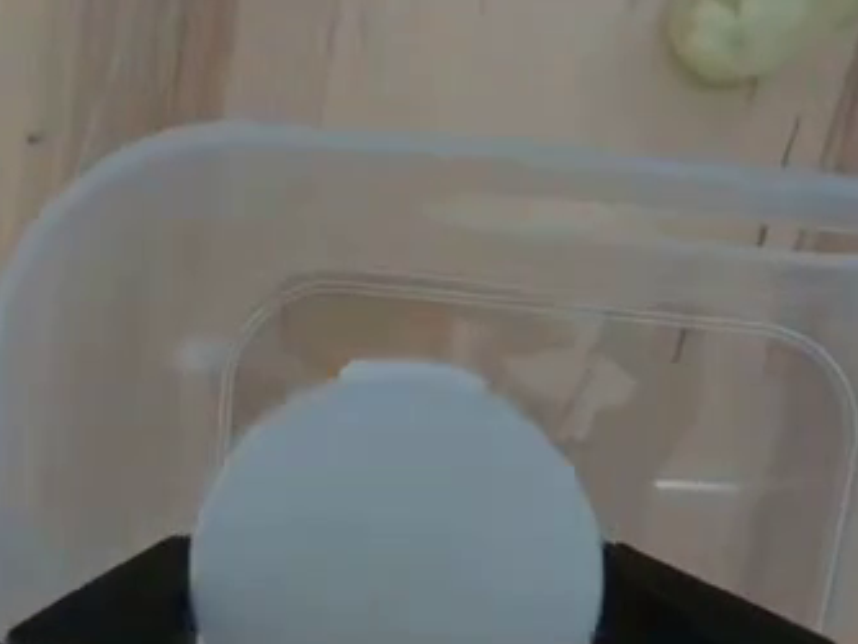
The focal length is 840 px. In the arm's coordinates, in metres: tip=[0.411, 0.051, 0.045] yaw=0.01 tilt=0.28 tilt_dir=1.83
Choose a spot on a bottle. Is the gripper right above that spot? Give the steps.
Bottle: pixel (400, 598)
Spot straight below the gripper: (411, 589)
Gap right in the picture ~ -0.002 m
Gap up in the picture ~ 0.004 m
Picture right, in the arm's axes = (cos(yaw), sin(yaw)) = (cos(0.01), sin(0.01)) = (1.000, 0.010)
Picture up, in the arm's axes = (-sin(yaw), cos(yaw)) = (-0.010, 1.000)
Move = gap right * picture right + gap up * picture up = -0.002 * (1.000, 0.010) + 0.004 * (-0.010, 1.000) = (-0.002, 0.004) m
Target = tip + move = (0.411, 0.051) + (-0.002, 0.004) = (0.409, 0.055) m
Distance to move = sqrt((-0.002)**2 + 0.004**2) = 0.004 m
Lined up (within 0.02 m)? 0.004 < 0.02, so yes
